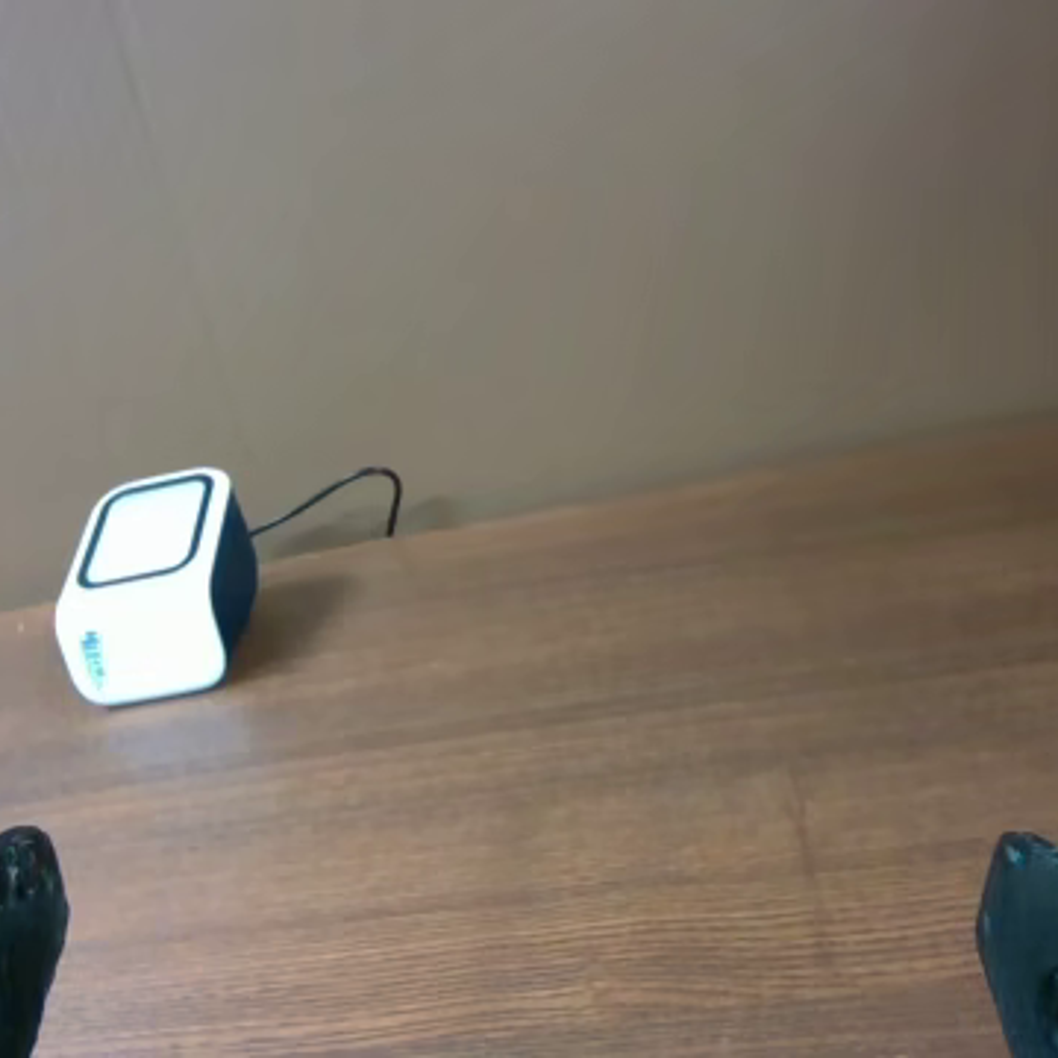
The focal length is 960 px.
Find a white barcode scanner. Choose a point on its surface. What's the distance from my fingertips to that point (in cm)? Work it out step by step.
Where the fingertips would meet: pixel (520, 876), depth ≈ 9.5 cm
White barcode scanner: pixel (163, 577), depth ≈ 50.9 cm
Ahead = object depth − fingertip depth = 50.9 − 9.5 = 41.4 cm
Right of the fingertips ≈ -19.2 cm
Down from the fingertips ≈ -0.7 cm
Total distance = √(ahead² + right² + down²) = √(41.4² + (-19.2)² + (-0.7)²) = 45.6 cm
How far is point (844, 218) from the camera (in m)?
0.570
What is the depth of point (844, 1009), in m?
0.274
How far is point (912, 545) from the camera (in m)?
0.497
